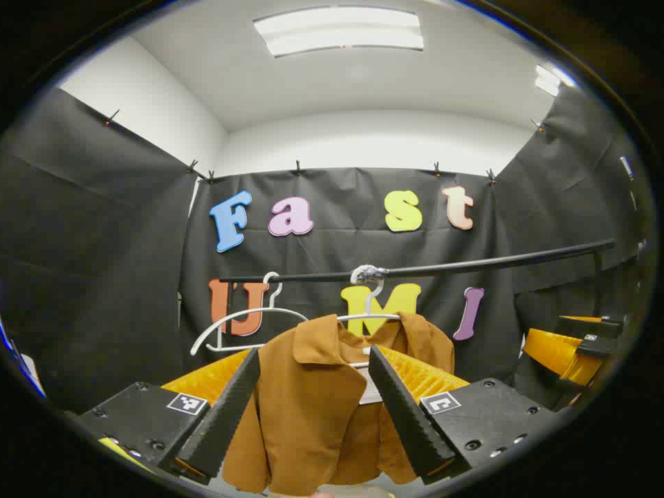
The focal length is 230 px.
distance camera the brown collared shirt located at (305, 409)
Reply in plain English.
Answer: Somewhere near 0.230 m.
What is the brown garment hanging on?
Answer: A white hanger
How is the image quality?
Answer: The scene is brightly lit with strong fisheye distortion and dark edges, and looks slightly soft.
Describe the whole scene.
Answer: A brown collared garment hangs in front of a gripper with black jaws, below a black rail. Behind it, colorful letters are attached to black cloth covering the walls. White upper walls and a ceiling with lit panels are visible above.
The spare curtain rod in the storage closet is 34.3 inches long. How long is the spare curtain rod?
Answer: 34.3 inches
